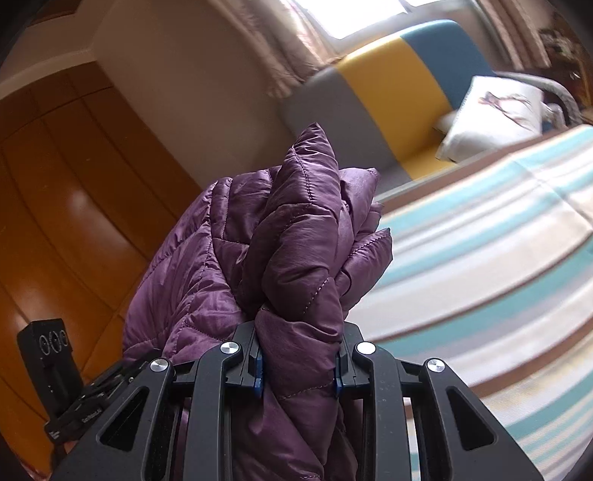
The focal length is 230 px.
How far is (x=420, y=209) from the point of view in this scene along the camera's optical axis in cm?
31.9

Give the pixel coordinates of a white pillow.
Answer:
(493, 112)

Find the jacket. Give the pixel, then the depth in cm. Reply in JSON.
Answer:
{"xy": [297, 252], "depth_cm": 9.2}

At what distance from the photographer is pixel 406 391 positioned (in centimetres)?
6.2

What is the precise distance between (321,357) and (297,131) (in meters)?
1.11

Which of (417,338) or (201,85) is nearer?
(417,338)

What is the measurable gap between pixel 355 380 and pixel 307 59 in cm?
127.7

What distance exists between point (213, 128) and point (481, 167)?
1589 millimetres

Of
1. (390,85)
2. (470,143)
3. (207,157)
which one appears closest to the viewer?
(470,143)

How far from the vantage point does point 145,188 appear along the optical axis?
51.80 inches

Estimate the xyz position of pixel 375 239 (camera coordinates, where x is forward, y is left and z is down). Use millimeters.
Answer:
(130, -46, -1)

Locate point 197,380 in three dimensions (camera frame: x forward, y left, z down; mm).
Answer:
(60, 32, 45)

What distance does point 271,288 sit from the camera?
9.3cm

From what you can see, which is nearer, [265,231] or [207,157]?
[265,231]

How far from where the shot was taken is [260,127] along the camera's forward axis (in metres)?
1.35

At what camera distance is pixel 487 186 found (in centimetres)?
25.1

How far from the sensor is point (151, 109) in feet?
4.42

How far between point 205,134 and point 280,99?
26.18 inches

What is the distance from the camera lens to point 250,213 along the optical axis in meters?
0.15
